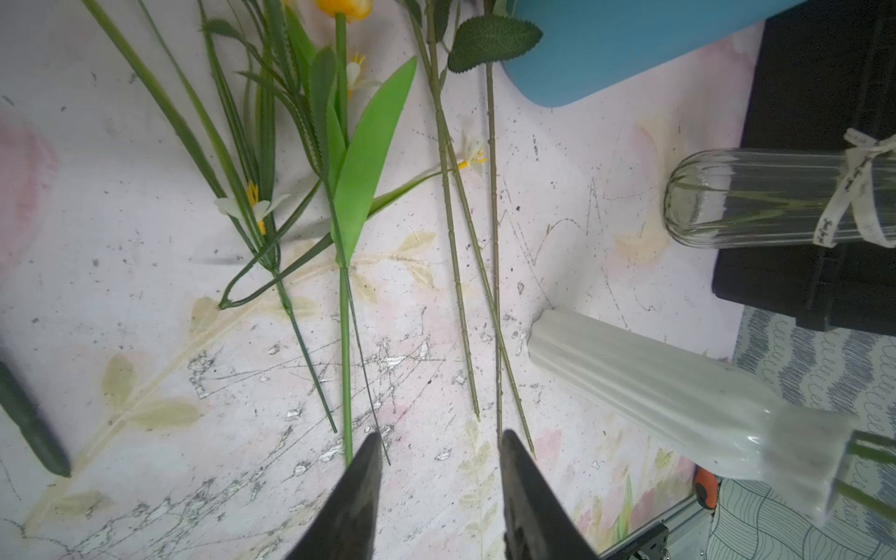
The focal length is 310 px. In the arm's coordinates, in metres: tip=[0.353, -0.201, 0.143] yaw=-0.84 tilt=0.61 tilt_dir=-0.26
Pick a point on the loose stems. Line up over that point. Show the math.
Loose stems: at (455, 253)
Where the gripper would land: (347, 334)
Gap right in the image ~ 0.081 m
Gap up in the image ~ 0.043 m
Image right, in the arm's axes = (cos(yaw), sin(yaw)) = (cos(-0.84), sin(-0.84)) = (0.667, -0.745)
Image up, in the arm's axes = (-sin(yaw), cos(yaw)) = (0.745, 0.667)
Move = gap right * image right + gap up * image up = 0.081 * (0.667, -0.745) + 0.043 * (0.745, 0.667) = (0.086, -0.032) m
Goal = tip + move = (0.353, -0.201) + (0.086, -0.032) = (0.439, -0.233) m
Distance to move = sqrt(0.086**2 + (-0.032)**2) = 0.092 m
Lined up before moving (within 0.02 m)? 0.092 >= 0.02, so no
